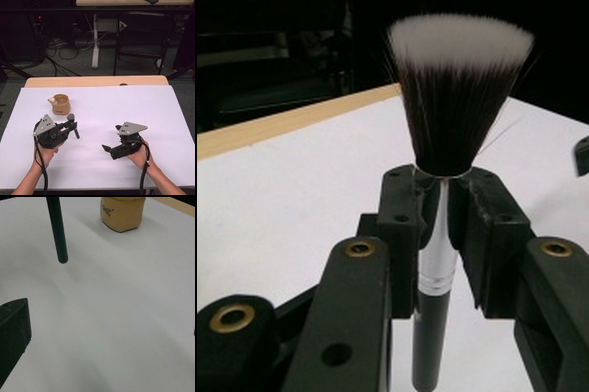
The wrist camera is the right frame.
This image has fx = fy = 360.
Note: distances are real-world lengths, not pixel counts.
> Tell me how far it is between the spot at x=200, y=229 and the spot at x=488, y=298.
Around 0.271 m.
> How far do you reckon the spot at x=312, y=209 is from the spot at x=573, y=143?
Just about 0.351 m.
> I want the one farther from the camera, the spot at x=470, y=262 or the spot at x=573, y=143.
Farther: the spot at x=573, y=143
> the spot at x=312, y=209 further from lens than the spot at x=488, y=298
yes
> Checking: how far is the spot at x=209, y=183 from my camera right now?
Depth: 0.341 m.
